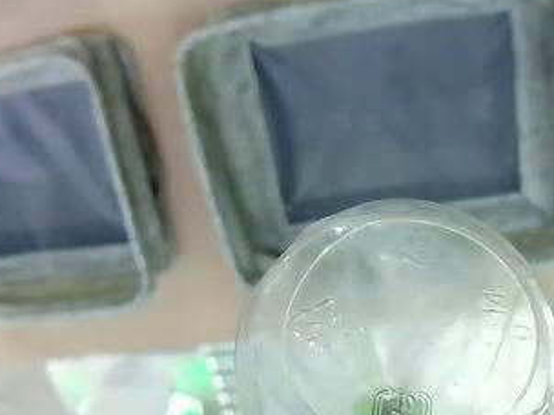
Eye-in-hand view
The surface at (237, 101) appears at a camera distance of 54.4 cm.
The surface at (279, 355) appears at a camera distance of 10.6 cm.
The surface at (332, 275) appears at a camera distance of 11.1 cm.
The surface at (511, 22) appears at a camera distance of 48.6 cm.
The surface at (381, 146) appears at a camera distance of 54.7 cm.
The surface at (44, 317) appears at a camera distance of 57.5 cm.
